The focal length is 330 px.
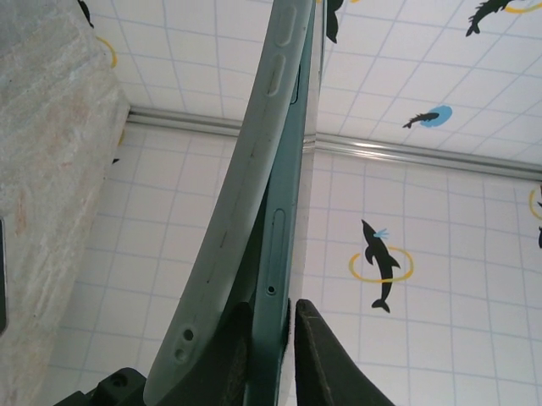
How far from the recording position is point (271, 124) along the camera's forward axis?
0.272 feet

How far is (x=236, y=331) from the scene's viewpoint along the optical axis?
0.077 meters

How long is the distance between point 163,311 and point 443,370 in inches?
21.39

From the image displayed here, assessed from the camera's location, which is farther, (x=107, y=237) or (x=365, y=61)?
(x=107, y=237)

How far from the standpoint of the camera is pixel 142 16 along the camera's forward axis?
0.499 meters

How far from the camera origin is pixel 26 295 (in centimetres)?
43.5

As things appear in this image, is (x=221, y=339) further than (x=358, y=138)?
No

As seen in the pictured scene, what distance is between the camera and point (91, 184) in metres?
0.566

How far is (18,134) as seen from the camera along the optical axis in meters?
0.380

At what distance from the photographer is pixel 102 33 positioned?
0.538m

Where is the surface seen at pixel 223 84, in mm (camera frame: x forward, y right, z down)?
(623, -88, -227)

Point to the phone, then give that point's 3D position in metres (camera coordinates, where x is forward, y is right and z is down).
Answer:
(284, 211), at (0.085, 0.004, 0.002)

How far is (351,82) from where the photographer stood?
583mm

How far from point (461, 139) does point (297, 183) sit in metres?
0.741

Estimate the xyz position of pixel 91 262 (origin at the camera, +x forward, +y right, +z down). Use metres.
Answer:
(0.635, -0.343, 0.112)

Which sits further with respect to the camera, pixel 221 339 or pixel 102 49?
pixel 102 49

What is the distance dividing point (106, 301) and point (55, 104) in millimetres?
361

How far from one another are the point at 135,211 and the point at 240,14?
16.50 inches
